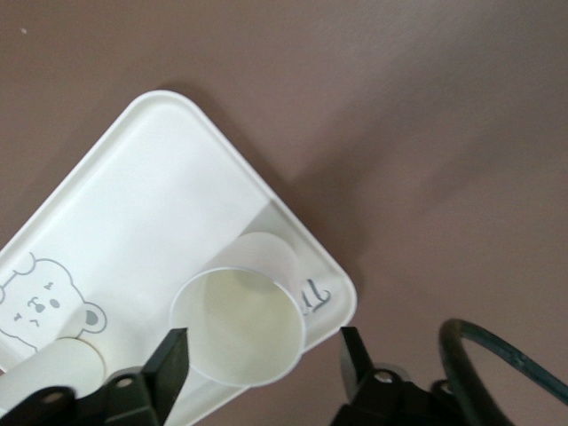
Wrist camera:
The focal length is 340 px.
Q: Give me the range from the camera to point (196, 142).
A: Close to 23.9 cm.
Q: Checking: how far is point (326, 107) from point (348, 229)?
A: 8.8 cm or so.
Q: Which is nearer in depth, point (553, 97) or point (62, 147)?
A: Pretty sure it's point (553, 97).
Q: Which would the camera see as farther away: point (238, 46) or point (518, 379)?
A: Point (518, 379) is the more distant one.
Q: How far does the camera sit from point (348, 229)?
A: Roughly 25.3 cm from the viewpoint.
